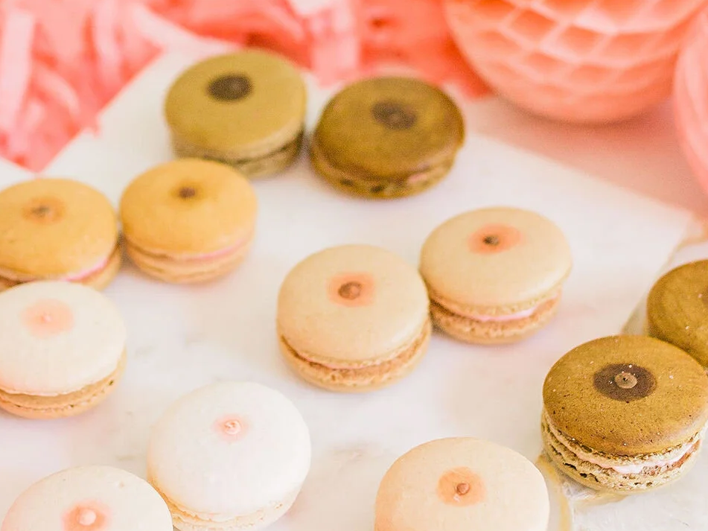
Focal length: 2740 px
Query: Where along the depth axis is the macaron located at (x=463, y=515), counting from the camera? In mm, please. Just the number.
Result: 688
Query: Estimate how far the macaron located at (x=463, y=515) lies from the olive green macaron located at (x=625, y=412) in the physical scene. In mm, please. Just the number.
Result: 53
